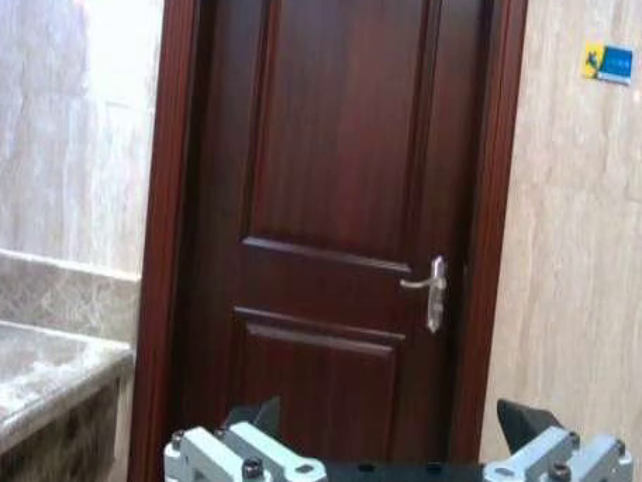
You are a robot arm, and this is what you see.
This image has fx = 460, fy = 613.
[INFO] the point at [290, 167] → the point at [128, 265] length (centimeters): 41
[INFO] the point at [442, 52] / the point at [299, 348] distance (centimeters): 67
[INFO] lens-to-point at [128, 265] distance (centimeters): 109
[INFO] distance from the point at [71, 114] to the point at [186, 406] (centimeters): 58
